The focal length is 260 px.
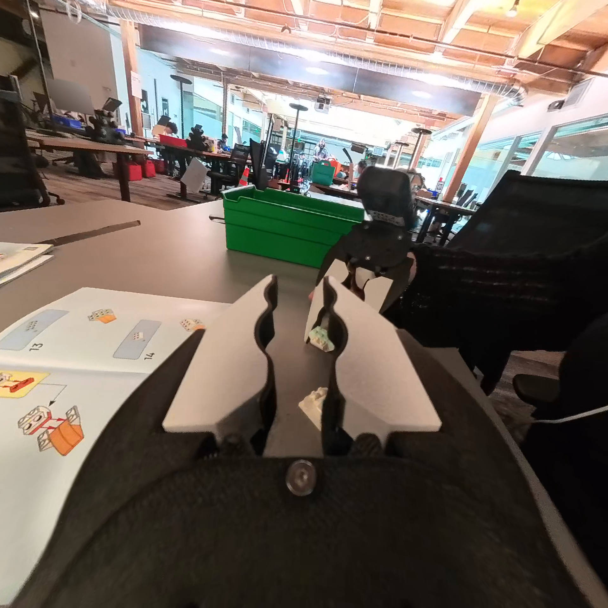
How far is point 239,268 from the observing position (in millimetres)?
431

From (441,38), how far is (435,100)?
928 millimetres

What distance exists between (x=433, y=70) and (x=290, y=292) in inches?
237.92

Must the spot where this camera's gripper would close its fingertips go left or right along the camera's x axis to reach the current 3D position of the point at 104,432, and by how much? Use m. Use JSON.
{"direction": "left", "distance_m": 0.049}

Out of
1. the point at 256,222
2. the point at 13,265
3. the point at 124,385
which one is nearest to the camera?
the point at 124,385

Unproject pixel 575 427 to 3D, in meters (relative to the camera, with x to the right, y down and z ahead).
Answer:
(0.215, 0.097, 0.202)

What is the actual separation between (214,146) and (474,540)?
16.544 ft

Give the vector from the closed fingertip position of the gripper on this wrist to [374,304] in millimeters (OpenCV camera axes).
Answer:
(73, 15, 114)

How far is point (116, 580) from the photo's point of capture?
1.51 inches

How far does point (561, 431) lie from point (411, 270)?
193mm

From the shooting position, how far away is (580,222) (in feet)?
2.081

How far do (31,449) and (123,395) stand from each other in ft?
0.148

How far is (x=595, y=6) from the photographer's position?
2856 millimetres

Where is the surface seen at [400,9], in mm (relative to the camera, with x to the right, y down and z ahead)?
(1608, -4892, 4240)

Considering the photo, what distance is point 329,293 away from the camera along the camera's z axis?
0.126m

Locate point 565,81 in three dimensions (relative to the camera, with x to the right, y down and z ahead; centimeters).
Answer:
(440.2, -375.1, 429.5)

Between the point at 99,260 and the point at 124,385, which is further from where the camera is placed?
the point at 99,260

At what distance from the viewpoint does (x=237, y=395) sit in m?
0.070

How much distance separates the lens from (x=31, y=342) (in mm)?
204

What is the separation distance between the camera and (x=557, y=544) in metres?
0.157

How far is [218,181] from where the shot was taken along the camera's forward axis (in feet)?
14.538

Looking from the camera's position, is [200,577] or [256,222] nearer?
[200,577]

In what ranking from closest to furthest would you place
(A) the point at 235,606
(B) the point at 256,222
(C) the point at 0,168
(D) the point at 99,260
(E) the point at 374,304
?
(A) the point at 235,606
(E) the point at 374,304
(D) the point at 99,260
(B) the point at 256,222
(C) the point at 0,168

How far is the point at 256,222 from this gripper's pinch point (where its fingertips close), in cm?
34.1

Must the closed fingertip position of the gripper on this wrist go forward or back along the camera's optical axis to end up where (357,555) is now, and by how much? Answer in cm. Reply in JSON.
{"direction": "back", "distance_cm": 11.1}

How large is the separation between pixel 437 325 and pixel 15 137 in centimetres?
229.4
